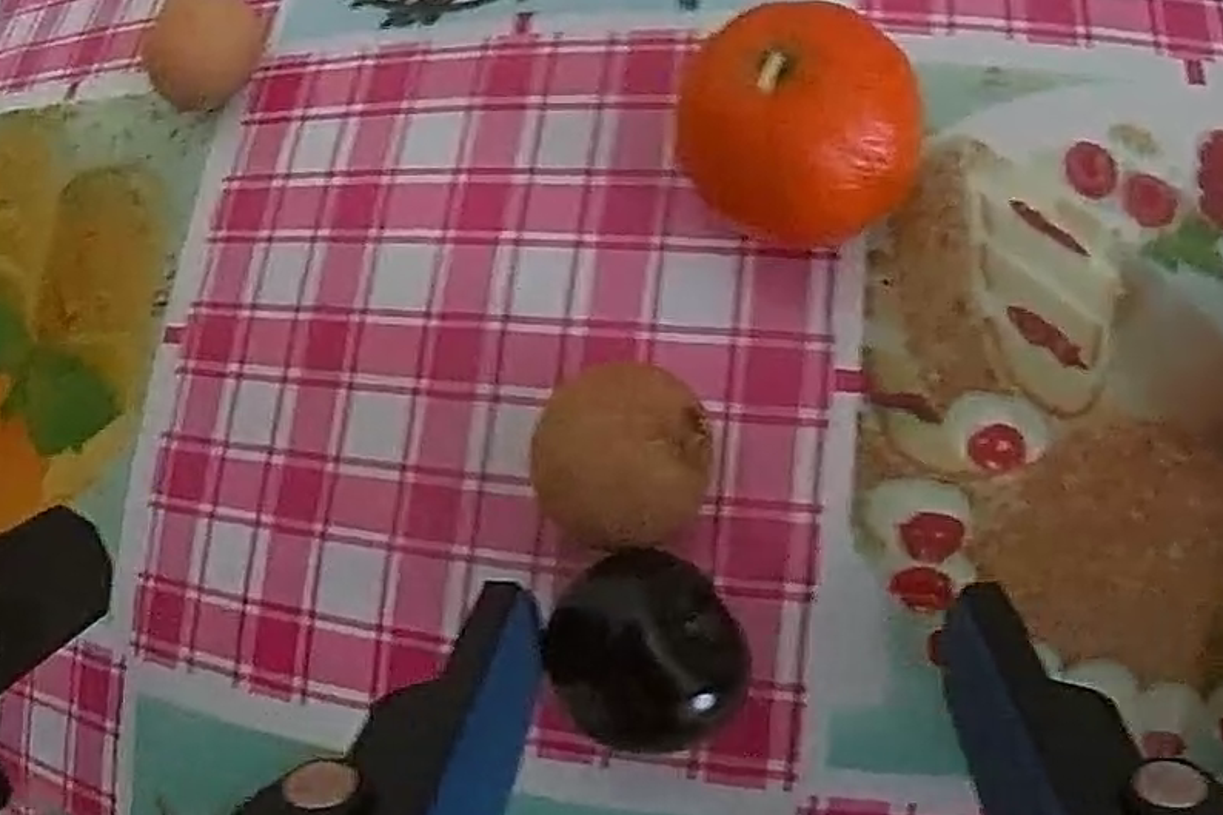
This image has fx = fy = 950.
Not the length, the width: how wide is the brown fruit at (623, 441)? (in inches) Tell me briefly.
Maybe 1.0 in.
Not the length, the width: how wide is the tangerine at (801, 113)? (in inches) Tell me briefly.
Maybe 1.4 in.
